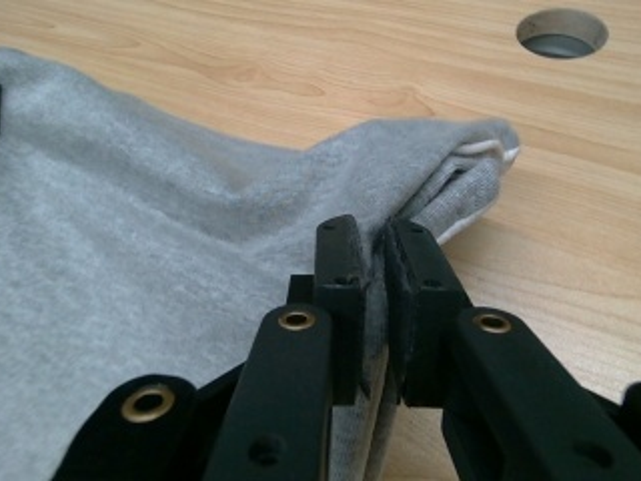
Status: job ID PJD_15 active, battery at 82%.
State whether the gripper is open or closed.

Closed, pinching the cloth

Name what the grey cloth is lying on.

A wood-grain tabletop

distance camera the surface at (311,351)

6.4 centimetres

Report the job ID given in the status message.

PJD_15

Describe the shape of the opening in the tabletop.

The opening in the tabletop is round.

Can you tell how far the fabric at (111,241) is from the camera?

18.3 centimetres

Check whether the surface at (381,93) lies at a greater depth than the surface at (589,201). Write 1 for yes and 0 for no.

1

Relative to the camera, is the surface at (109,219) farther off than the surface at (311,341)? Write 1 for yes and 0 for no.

1

